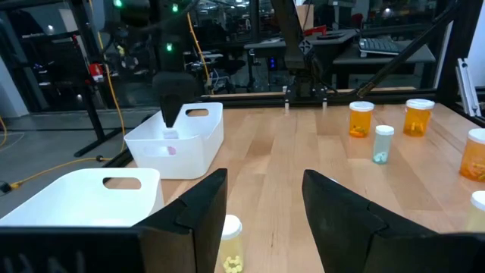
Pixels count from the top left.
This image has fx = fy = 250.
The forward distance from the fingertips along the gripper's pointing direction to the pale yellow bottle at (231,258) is 10 cm.
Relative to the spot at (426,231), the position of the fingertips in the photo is higher.
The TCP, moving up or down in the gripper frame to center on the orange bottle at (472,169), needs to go 11 cm down.
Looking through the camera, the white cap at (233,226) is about 24 cm away.
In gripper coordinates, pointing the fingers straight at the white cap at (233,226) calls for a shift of 2 cm to the left and 11 cm down.
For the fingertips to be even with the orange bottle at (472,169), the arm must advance 23 cm.
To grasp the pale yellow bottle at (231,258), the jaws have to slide left.
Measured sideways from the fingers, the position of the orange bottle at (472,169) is 33 cm to the right.
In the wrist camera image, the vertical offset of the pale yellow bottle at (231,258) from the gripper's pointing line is 15 cm down.
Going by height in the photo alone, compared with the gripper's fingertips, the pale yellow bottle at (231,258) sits lower.
